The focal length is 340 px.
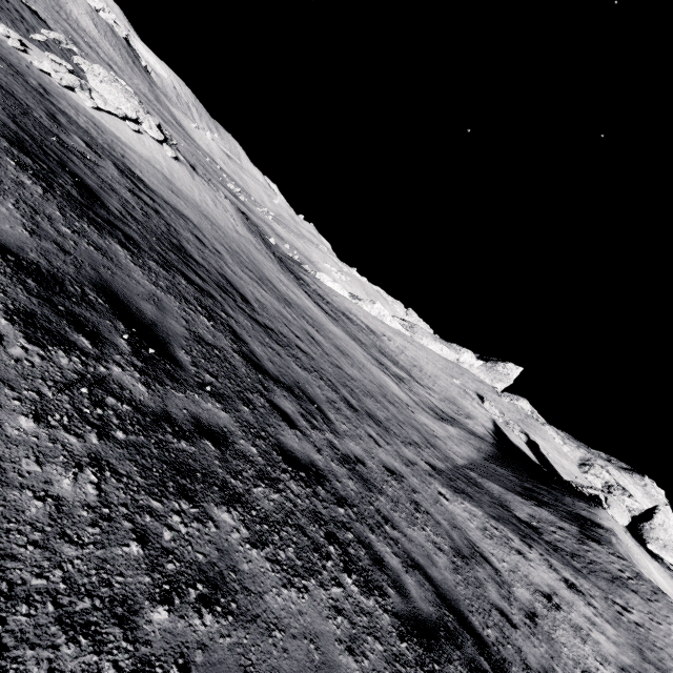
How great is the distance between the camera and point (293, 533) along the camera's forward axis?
3.07m

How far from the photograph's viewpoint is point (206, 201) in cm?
1642

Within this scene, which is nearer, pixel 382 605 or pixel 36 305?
pixel 36 305

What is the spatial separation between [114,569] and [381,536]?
3851 millimetres

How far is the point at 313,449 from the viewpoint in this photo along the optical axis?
5.09 metres

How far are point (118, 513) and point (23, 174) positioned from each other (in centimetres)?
451

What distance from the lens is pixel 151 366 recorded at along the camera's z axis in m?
3.23

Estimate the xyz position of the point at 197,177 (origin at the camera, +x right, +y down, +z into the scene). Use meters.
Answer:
(-7.49, -8.56, 18.08)

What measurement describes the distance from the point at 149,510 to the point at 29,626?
78cm

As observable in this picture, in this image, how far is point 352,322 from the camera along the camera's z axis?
2731cm

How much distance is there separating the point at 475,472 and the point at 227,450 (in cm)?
1456

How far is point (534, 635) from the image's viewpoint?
6.81m

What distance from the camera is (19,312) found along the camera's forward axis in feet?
7.82

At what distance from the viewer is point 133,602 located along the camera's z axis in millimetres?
1608

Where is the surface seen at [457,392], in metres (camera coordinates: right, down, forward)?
(12.05, 5.58, 33.38)

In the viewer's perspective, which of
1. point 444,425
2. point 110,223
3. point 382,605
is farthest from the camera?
point 444,425

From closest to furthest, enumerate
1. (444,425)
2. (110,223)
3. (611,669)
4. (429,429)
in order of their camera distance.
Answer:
(110,223)
(611,669)
(429,429)
(444,425)

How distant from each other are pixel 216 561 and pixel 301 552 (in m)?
1.02

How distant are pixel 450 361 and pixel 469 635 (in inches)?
1671

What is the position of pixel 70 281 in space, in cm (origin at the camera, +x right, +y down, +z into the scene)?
(-252, -52, 320)

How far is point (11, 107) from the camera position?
6.17m

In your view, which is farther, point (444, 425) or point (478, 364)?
point (478, 364)
